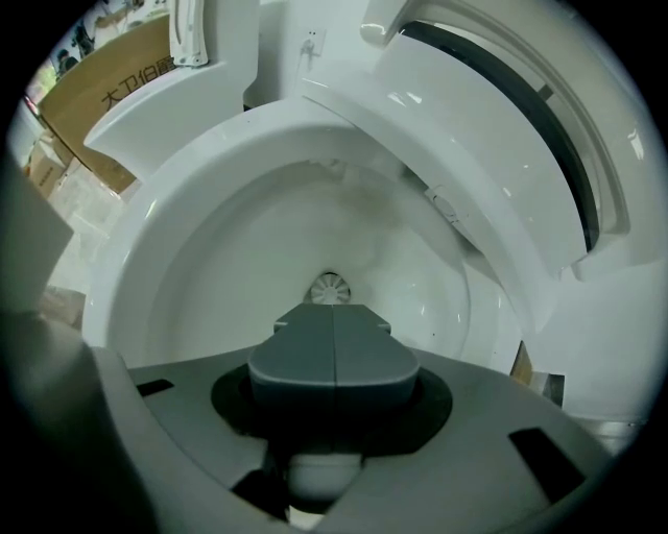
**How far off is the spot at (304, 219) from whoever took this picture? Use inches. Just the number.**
9.2

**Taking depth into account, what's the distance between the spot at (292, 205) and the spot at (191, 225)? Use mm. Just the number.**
131

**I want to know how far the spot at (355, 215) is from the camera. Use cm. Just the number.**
24.6

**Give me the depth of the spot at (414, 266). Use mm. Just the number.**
234

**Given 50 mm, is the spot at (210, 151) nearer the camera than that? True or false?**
false

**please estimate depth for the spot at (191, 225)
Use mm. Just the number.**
102

